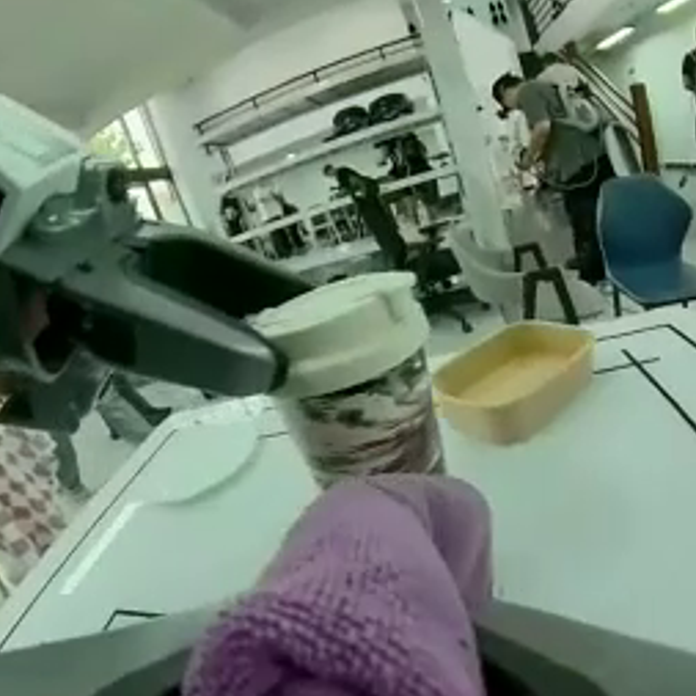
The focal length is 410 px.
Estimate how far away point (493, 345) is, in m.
0.471
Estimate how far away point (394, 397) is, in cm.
18.3
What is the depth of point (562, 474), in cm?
31.3
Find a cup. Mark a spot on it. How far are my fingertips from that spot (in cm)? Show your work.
Where the fingertips would meet: pixel (325, 577), depth ≈ 10.7 cm
Cup: pixel (359, 411), depth ≈ 18.1 cm
Ahead = object depth − fingertip depth = 18.1 − 10.7 = 7.4 cm
Right of the fingertips ≈ 1.1 cm
Down from the fingertips ≈ -4.0 cm
Straight-line distance = √(ahead² + right² + down²) = √(7.4² + 1.1² + (-4.0)²) = 8.5 cm
